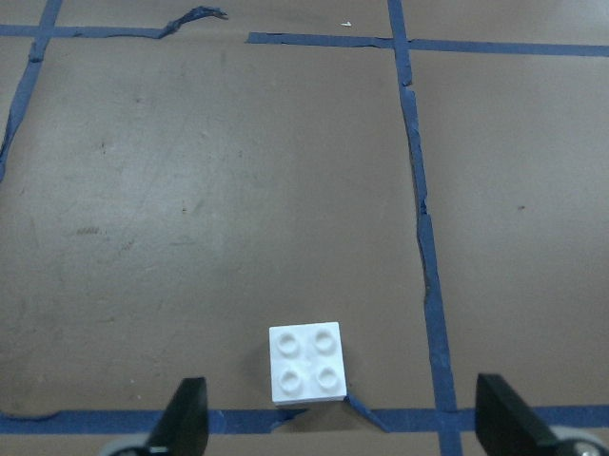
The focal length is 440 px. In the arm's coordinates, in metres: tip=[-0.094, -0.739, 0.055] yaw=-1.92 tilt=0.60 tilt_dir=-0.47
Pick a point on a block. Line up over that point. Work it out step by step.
Block: pixel (307, 368)
Where the gripper would land: (329, 397)
Gap right in the image ≈ -0.010 m
Gap up in the image ≈ 0.012 m
Image right, in the arm's axes = (cos(yaw), sin(yaw)) = (cos(-1.92), sin(-1.92)) = (-0.342, -0.940)
Image up, in the arm's axes = (-sin(yaw), cos(yaw)) = (0.940, -0.342)
Move = gap right × image right + gap up × image up = -0.010 × (-0.342, -0.940) + 0.012 × (0.940, -0.342) = (0.015, 0.005) m
Target = tip + move = (-0.094, -0.739) + (0.015, 0.005) = (-0.079, -0.734) m
Distance to move = √(0.015² + 0.005²) = 0.016 m
Lined up to begin with (within 0.02 m)? 0.016 < 0.02, so yes
